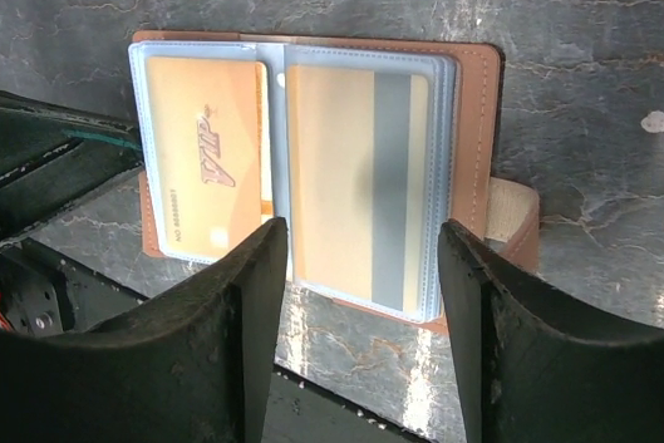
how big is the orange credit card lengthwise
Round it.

Roughly 3 inches

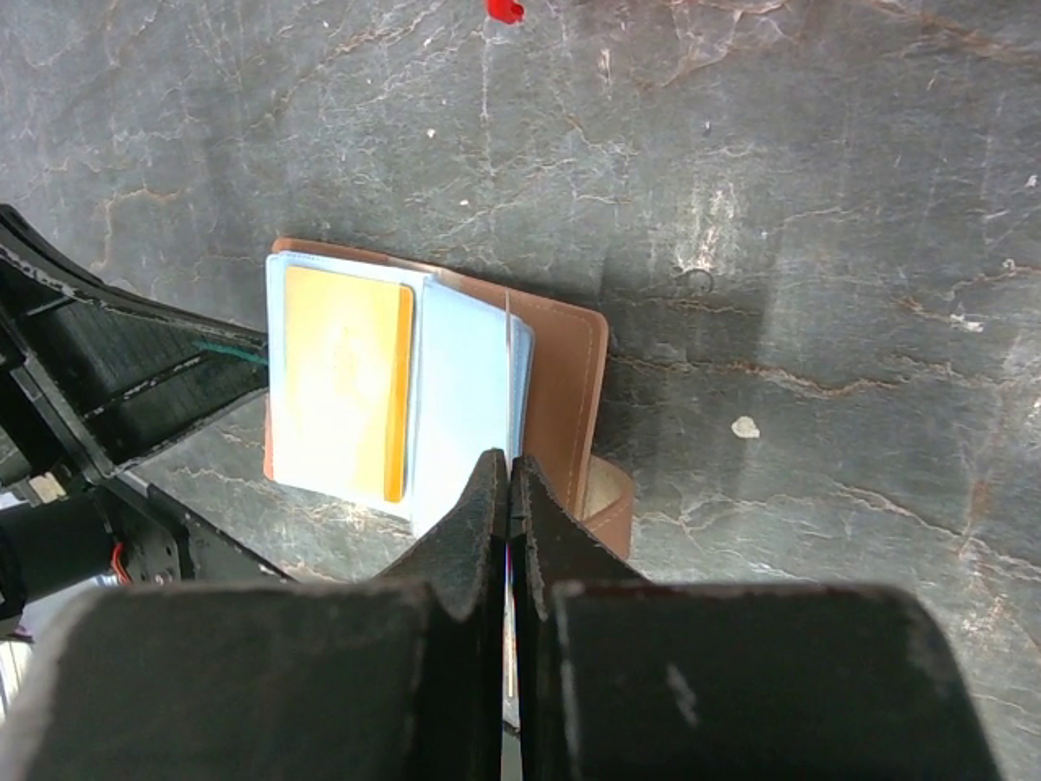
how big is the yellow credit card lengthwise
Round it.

Roughly 3 inches

